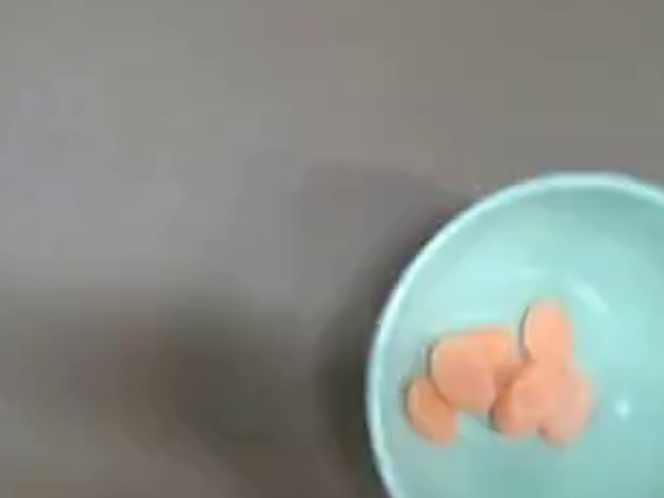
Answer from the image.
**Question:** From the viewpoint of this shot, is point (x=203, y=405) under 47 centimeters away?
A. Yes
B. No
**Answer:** A.

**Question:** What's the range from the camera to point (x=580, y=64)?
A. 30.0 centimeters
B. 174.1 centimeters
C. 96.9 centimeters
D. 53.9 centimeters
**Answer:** A.

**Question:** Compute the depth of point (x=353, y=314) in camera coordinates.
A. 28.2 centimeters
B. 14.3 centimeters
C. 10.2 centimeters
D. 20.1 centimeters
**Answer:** A.

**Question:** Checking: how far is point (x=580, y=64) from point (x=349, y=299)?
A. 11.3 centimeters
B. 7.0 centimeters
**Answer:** A.

